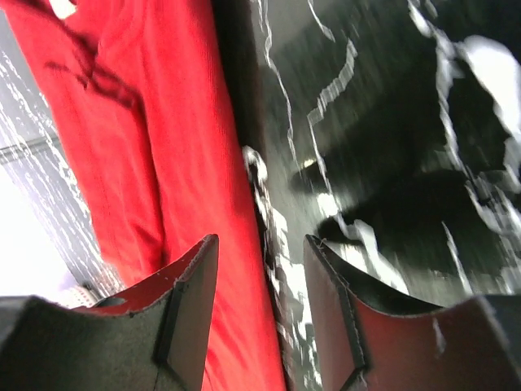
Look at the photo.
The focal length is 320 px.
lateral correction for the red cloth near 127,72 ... 0.074 m to the left
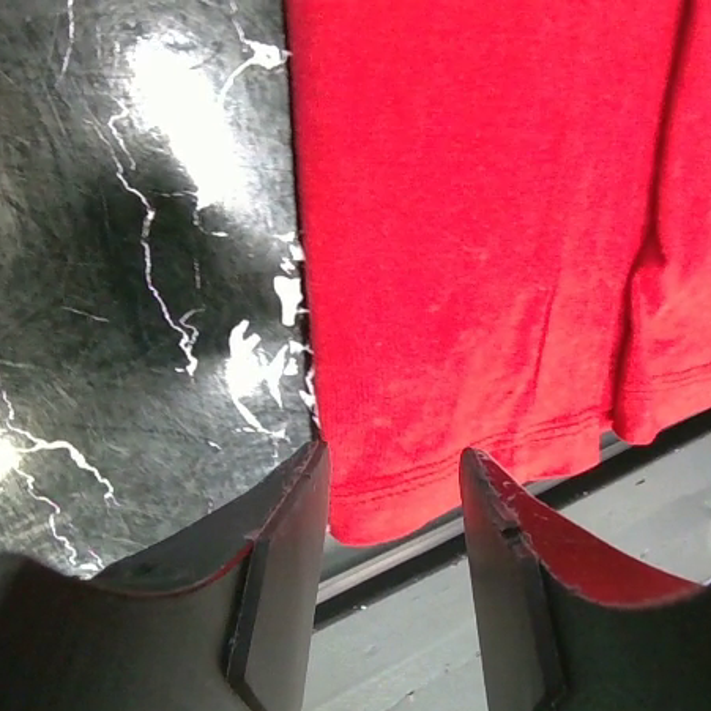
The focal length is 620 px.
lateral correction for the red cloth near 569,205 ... 0.055 m to the right
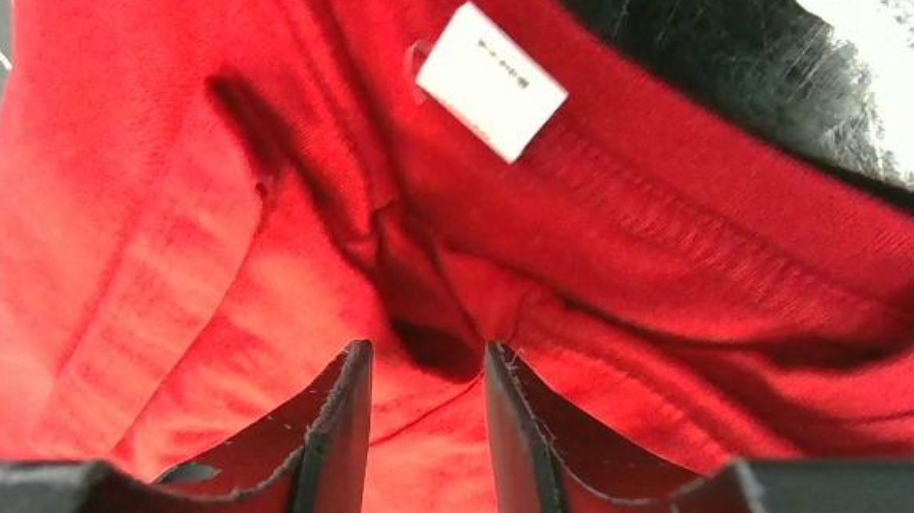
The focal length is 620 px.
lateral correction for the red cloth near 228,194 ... 0.046 m to the left
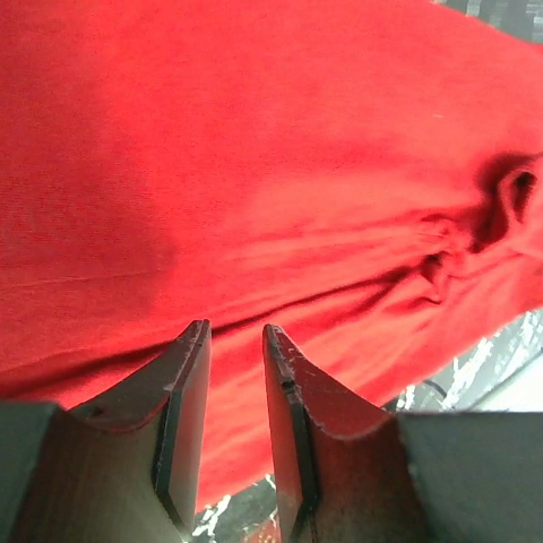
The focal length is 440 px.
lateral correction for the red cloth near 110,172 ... 0.036 m to the left
